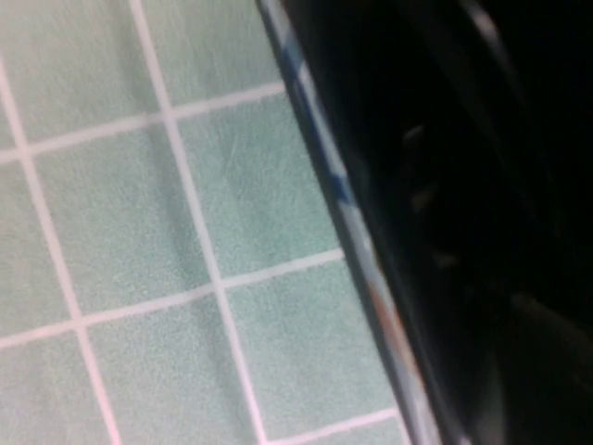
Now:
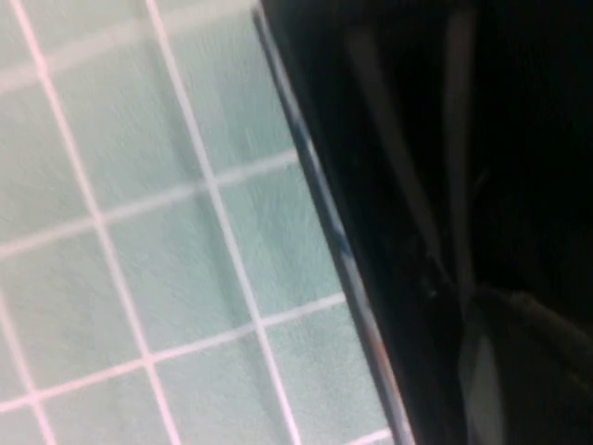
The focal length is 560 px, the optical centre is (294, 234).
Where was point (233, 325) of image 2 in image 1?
[187, 286]
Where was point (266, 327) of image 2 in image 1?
[227, 290]
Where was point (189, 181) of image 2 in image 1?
[140, 112]
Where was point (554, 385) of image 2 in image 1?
on the gripper
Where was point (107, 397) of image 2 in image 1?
[29, 365]
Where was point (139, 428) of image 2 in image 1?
[67, 404]
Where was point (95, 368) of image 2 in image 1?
[16, 330]
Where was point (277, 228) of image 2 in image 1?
[245, 174]
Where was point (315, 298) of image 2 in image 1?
[286, 260]
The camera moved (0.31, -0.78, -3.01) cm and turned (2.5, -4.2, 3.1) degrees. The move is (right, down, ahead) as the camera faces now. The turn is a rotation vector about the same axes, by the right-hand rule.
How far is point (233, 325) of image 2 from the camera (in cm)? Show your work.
Same point in image 1: (187, 286)
Lens distortion: small
Without the rotation = (187, 286) rotated by (-2.5, 4.2, -3.1) degrees = (232, 315)
Disparity in y = 315 − 325 = -10 px
Pixels from centre = 315 − 234 = 81 px
Depth = (focal length × move down − pixels from centre × move ahead) / disparity = (560 × (-0.78) − 81 × (-3.01)) / (-10) = (-436.8 − (-243.81)) / (-10) = -192.99 / (-10) = 19.3 cm
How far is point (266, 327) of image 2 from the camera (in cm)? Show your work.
Same point in image 1: (227, 290)
Lens distortion: small
Without the rotation = (227, 290) rotated by (-2.5, 4.2, -3.1) degrees = (272, 317)
Disparity in y = 317 − 327 = -10 px
Pixels from centre = 317 − 234 = 83 px
Depth = (focal length × move down − pixels from centre × move ahead) / disparity = (560 × (-0.78) − 83 × (-3.01)) / (-10) = (-436.8 − (-249.83)) / (-10) = -186.97 / (-10) = 18.7 cm
